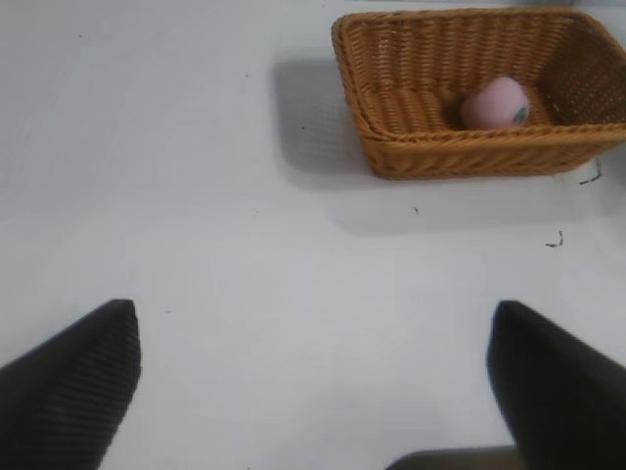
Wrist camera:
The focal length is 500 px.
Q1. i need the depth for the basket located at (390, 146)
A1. 0.362 m.

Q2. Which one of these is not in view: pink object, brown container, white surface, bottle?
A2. Bottle

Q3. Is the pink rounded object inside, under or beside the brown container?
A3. Inside

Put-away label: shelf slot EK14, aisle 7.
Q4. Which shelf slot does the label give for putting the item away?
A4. The label gives shelf slot EK14.

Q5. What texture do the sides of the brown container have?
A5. Woven, like wicker

